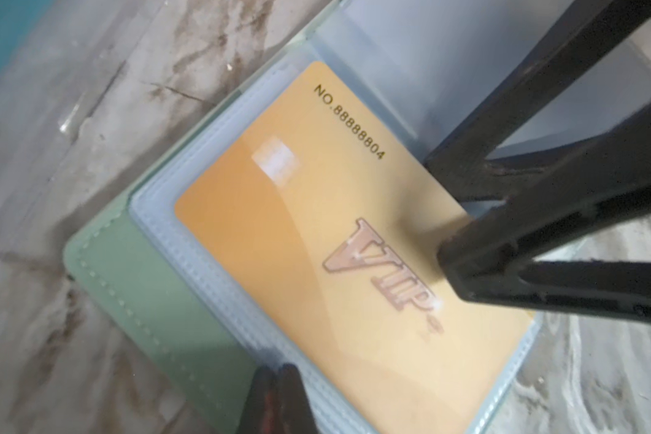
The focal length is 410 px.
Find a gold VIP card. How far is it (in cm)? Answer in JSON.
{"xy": [317, 209], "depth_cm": 10.3}
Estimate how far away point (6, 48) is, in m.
0.099
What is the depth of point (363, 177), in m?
0.107
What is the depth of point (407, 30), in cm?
13.3
